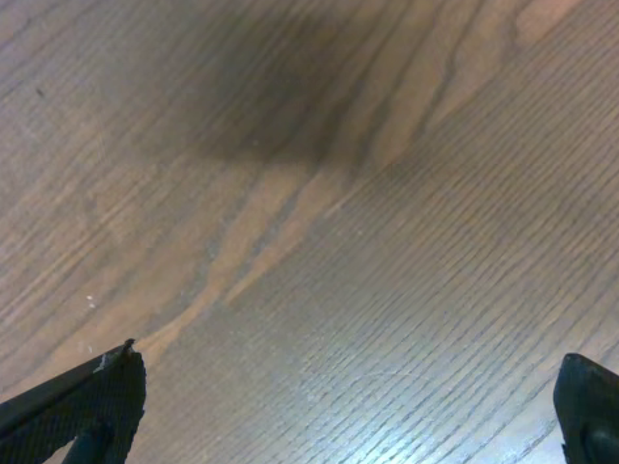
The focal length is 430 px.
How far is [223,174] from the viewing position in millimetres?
253

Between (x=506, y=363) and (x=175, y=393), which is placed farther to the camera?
(x=175, y=393)

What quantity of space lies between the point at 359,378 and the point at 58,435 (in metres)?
0.18

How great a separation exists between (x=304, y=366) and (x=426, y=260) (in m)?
0.09

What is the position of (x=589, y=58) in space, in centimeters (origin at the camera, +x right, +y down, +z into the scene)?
(15.4, -9.6, 22.0)

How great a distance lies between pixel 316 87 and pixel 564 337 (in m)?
0.20

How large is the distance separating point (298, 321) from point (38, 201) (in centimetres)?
17.5

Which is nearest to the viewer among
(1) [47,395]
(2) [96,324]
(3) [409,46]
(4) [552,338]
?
(1) [47,395]

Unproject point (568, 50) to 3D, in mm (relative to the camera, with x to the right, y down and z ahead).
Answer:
(143, -101, 222)

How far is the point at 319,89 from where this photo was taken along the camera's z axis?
0.24 m

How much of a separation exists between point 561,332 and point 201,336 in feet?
0.66

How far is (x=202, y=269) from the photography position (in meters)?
0.25

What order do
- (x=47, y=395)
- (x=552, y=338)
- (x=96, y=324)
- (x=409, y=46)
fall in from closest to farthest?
(x=47, y=395), (x=552, y=338), (x=409, y=46), (x=96, y=324)

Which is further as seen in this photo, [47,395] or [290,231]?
[290,231]

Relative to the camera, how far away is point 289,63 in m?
0.25

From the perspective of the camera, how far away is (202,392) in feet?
0.81

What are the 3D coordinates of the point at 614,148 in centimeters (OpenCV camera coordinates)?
(16.5, -4.5, 21.6)

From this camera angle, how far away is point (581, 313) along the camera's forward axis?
215 mm

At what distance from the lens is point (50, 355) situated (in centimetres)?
26.5

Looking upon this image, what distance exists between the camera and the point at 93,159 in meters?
0.27

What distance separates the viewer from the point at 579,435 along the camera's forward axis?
0.08 m

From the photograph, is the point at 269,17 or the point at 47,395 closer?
the point at 47,395
